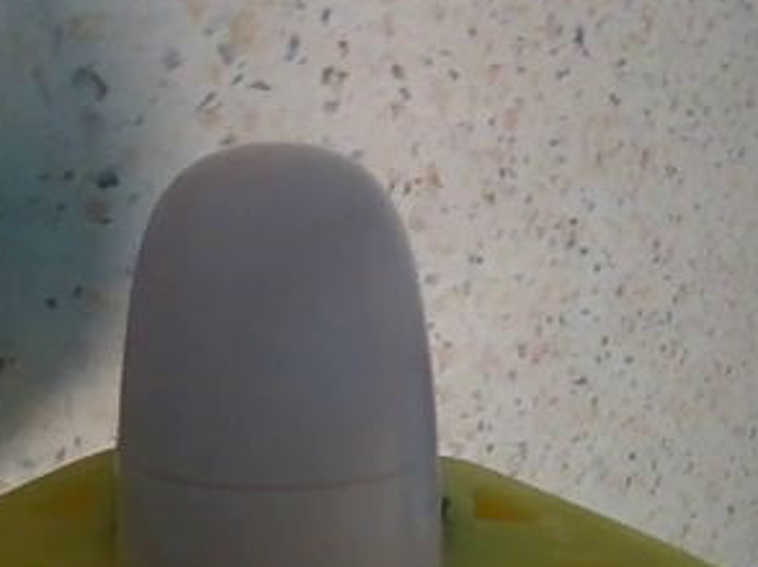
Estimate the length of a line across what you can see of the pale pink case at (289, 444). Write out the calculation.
True size ≈ 2.2 cm
Endpoints: (116, 452), (433, 439)
Apparent size = √((433 - 116)² + (452 - 439)²) = 317 px
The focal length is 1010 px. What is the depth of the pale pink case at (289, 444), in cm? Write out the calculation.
Depth = focal length × true size / apparent size = 1010 × 2.2 / 317 = 7.0 cm
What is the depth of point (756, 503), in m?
0.29
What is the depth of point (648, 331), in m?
0.22
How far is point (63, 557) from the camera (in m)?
0.07
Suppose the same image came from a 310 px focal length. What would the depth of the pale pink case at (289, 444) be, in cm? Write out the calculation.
Depth = focal length × true size / apparent size = 310 × 2.2 / 317 = 2.2 cm
